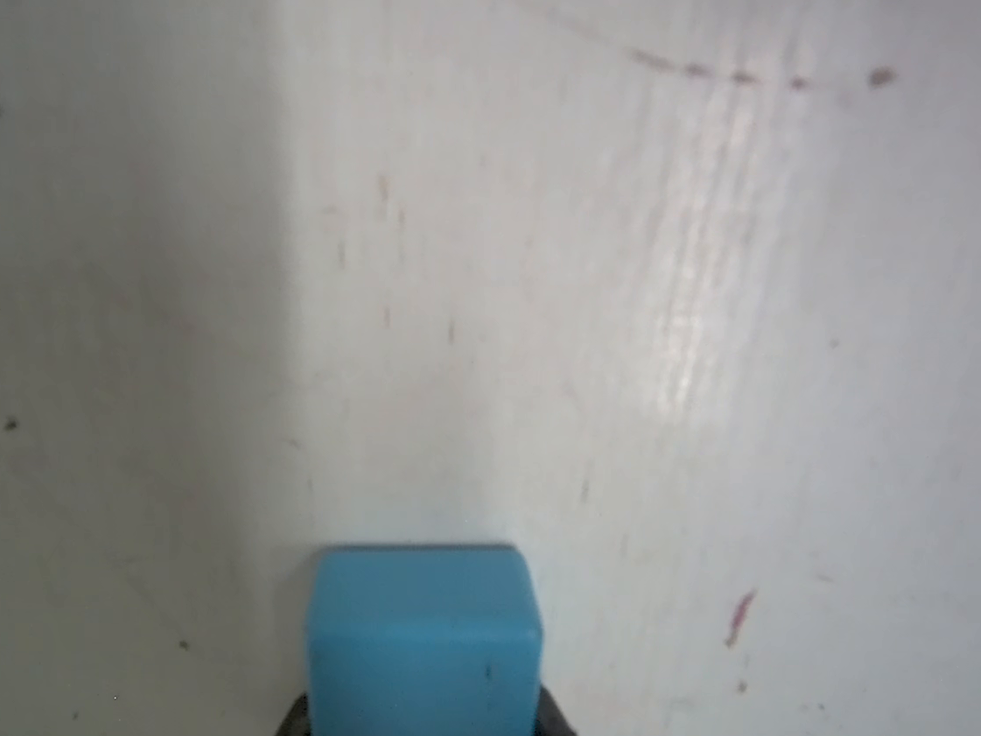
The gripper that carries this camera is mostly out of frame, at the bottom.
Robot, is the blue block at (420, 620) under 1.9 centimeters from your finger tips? no
